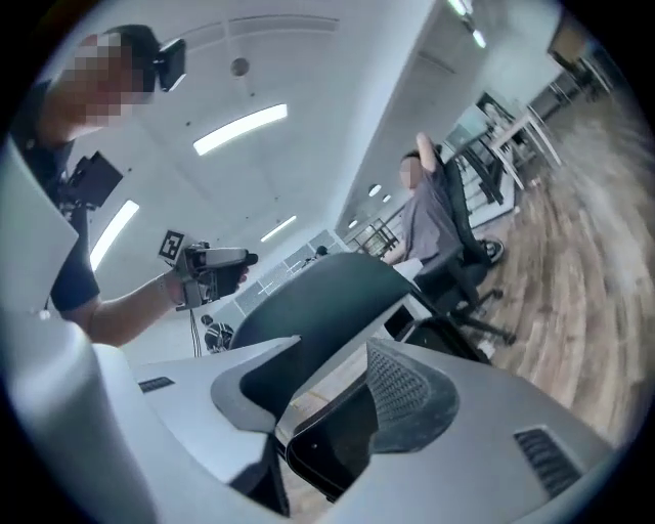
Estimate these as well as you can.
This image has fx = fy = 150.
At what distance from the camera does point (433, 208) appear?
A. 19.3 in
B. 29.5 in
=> B
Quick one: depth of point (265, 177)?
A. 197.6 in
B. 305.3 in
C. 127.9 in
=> C
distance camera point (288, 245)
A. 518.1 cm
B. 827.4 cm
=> A
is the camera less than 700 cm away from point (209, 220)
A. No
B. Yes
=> B
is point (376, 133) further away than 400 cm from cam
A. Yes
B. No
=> B
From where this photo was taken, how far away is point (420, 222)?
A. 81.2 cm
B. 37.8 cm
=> A
